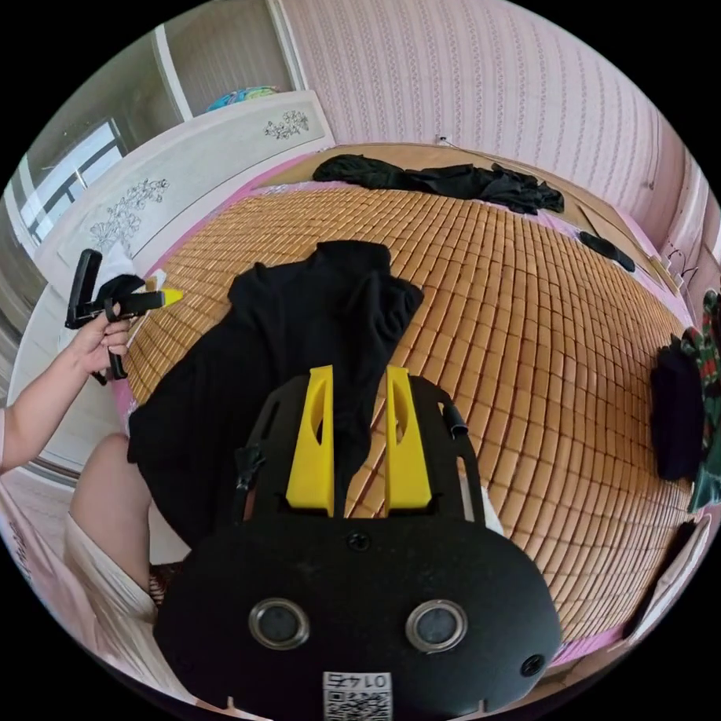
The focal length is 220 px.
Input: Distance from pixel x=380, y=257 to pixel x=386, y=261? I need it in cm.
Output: 1.5 cm.
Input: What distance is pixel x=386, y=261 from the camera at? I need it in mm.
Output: 386 mm.
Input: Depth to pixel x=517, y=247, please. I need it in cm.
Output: 38.6 cm.
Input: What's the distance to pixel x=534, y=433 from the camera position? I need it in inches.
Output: 8.4 in.
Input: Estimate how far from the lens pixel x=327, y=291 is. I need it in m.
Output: 0.367 m.
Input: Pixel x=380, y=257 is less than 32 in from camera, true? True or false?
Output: True.
